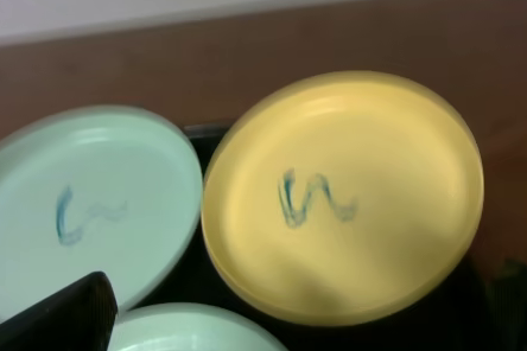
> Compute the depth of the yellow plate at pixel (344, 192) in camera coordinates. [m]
0.265
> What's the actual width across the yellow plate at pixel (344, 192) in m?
0.176
